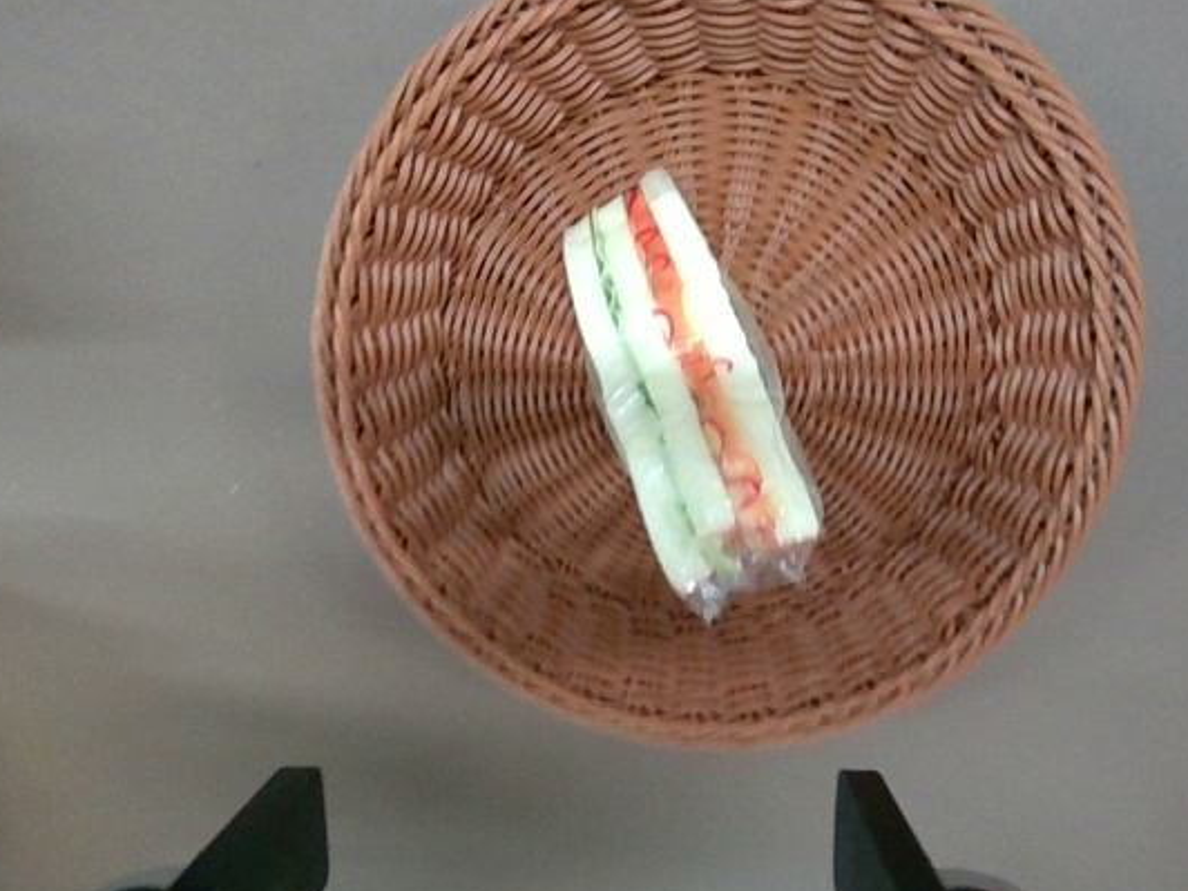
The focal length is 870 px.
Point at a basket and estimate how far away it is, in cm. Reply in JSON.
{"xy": [959, 360], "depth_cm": 34.0}
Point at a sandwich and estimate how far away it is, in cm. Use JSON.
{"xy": [684, 394], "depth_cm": 26.8}
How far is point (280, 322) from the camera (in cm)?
36.5
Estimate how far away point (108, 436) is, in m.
0.385
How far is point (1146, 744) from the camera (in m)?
0.404
